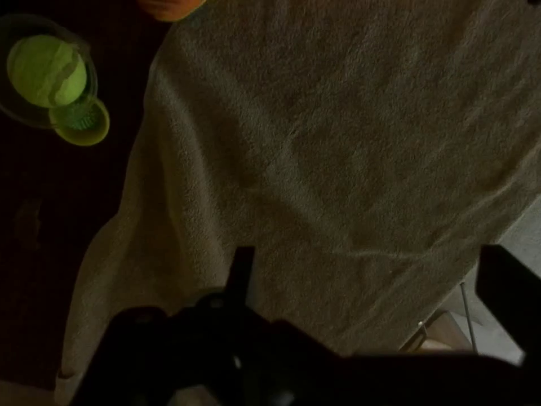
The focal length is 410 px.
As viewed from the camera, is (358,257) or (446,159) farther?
(358,257)

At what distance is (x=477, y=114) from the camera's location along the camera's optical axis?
0.543 meters

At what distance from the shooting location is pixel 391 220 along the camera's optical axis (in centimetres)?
61.3

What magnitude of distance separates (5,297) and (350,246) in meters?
0.502

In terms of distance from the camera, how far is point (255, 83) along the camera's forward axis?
49.1 cm

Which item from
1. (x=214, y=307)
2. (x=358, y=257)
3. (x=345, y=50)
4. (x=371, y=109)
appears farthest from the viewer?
(x=358, y=257)

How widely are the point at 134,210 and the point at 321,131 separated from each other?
264mm

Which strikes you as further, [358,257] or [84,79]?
[358,257]

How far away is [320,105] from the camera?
51.2 cm

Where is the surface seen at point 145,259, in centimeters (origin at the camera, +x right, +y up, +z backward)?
(-17.6, -8.0, -59.4)

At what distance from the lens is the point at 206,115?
50.0 cm

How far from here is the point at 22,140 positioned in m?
0.504

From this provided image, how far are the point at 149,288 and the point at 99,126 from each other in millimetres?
259

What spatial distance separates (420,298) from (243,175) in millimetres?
390

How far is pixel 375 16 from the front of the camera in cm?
46.9

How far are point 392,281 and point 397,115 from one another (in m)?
0.285

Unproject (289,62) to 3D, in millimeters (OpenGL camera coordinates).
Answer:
(23, 164, -483)

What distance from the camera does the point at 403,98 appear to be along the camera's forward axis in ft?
1.709

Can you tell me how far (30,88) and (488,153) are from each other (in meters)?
0.559

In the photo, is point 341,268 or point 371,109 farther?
point 341,268

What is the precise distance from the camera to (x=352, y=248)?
2.063ft

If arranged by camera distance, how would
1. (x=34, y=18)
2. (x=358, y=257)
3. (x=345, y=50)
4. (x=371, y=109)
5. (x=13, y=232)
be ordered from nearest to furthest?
(x=34, y=18) → (x=345, y=50) → (x=371, y=109) → (x=13, y=232) → (x=358, y=257)

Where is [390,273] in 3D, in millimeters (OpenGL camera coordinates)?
(197, -116, -665)
